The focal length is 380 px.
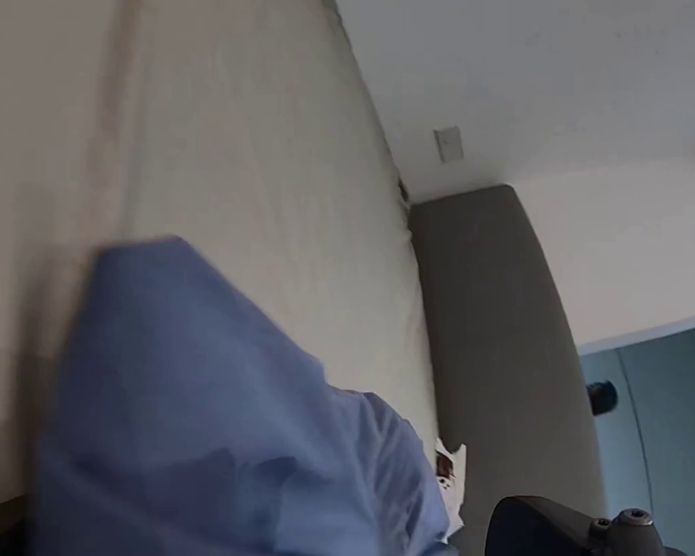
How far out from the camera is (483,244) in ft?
4.850

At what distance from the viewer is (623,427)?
3268mm

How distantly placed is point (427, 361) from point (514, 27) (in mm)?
1195

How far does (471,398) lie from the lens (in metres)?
1.149

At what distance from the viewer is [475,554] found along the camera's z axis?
2.841 ft

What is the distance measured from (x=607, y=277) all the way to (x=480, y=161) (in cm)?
71.6

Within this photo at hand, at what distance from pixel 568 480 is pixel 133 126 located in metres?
1.243

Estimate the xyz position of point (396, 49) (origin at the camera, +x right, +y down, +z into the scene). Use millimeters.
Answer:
(194, -801, 1202)

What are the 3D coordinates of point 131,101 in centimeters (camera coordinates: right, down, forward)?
(-7.5, -6.6, 11.4)

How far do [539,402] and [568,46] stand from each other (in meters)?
1.273

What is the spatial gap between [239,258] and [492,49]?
143.2cm

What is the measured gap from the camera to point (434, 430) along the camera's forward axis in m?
1.019

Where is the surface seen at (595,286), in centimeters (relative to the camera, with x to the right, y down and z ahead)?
(95.1, 1.2, 128.6)

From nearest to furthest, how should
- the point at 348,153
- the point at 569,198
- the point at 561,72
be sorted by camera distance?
the point at 348,153 < the point at 561,72 < the point at 569,198

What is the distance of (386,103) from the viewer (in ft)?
4.501

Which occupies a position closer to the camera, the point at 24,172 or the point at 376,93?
the point at 24,172

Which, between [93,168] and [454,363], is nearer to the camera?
[93,168]

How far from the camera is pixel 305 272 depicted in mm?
255

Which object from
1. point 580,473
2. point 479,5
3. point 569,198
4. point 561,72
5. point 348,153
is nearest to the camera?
point 348,153

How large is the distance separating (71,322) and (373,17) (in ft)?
4.473

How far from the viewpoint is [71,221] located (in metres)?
0.085

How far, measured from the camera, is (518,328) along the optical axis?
4.048ft
